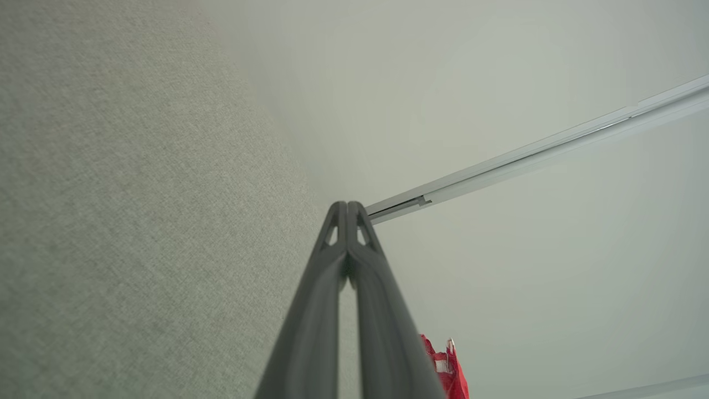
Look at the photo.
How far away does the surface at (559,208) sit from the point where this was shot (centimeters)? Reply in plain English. The surface at (559,208) sits 70.4 cm from the camera.
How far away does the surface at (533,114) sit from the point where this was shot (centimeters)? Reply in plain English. The surface at (533,114) sits 61.8 cm from the camera.
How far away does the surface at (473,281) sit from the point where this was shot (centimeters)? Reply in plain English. The surface at (473,281) sits 84.4 cm from the camera.
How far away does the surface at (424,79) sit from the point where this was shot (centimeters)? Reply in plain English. The surface at (424,79) sits 61.5 cm from the camera.
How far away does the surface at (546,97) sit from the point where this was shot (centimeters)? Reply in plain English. The surface at (546,97) sits 59.9 cm from the camera.
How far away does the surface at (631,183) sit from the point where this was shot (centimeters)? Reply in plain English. The surface at (631,183) sits 61.5 cm from the camera.
